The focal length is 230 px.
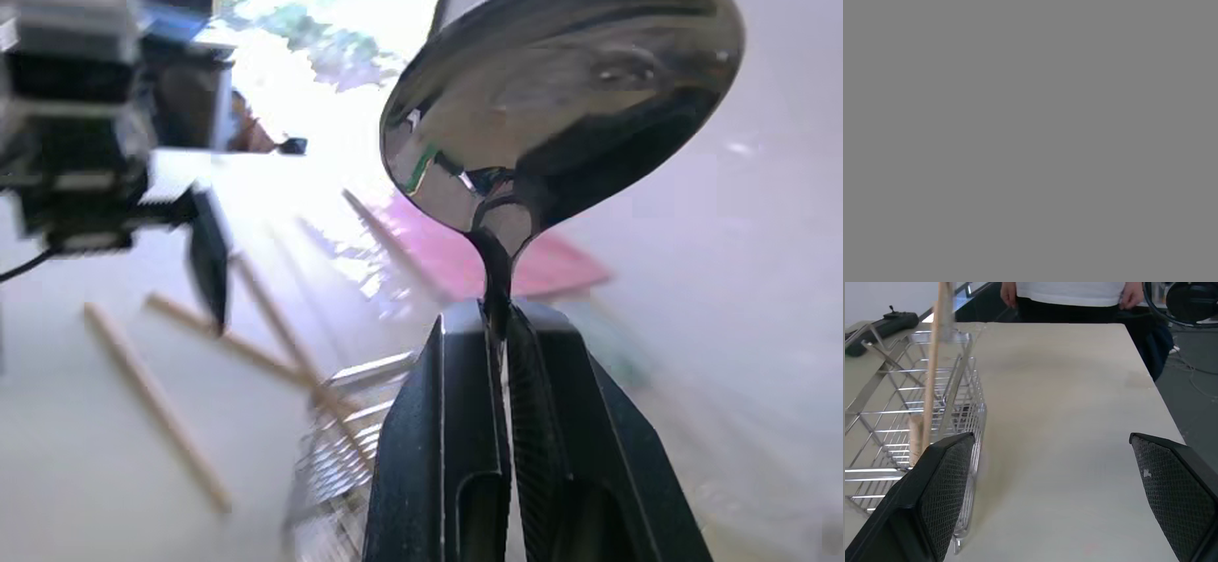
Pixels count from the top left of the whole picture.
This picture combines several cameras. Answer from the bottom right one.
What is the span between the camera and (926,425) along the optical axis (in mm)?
158

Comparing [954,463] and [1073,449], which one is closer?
[954,463]

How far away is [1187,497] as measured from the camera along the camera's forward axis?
6.6cm

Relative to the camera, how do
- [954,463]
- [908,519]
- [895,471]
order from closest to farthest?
1. [908,519]
2. [954,463]
3. [895,471]

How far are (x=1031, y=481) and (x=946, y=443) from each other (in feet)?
0.715

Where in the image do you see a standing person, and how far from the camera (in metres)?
(1072, 293), 0.695 metres

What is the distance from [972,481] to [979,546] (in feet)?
0.255

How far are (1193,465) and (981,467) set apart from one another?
0.873ft

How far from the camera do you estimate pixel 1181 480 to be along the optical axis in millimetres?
69

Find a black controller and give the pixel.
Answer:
[880, 323]

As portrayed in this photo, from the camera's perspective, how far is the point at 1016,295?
747 mm

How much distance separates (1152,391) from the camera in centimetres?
41.9

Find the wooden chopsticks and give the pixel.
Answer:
[932, 381]

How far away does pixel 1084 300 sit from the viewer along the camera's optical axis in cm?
70.5

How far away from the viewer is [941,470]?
0.229ft

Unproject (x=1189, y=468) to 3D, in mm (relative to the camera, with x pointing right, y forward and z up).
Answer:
(46, 67, -13)

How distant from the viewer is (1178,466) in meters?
0.070

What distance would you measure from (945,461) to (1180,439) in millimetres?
358

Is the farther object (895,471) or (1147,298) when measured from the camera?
(1147,298)

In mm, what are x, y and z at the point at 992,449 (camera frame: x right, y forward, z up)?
(-55, 324, -36)
